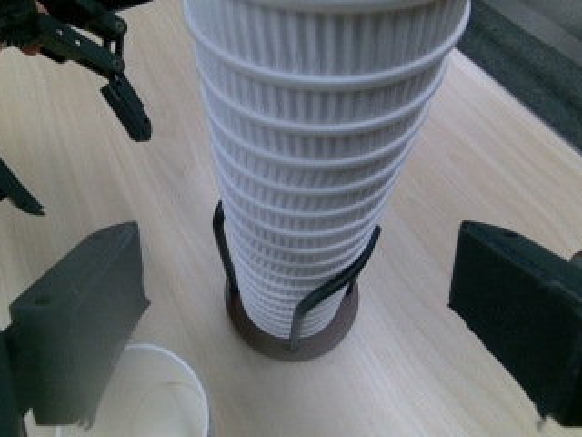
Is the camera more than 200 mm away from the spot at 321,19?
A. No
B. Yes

A. No

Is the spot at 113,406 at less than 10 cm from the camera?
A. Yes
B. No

B. No

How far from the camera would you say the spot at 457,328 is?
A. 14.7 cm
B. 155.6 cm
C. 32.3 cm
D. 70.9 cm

C. 32.3 cm

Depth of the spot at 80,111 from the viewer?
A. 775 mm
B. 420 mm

B. 420 mm

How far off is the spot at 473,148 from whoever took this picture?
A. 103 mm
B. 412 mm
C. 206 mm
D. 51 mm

B. 412 mm

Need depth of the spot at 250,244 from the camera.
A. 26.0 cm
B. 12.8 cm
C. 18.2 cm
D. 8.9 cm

C. 18.2 cm

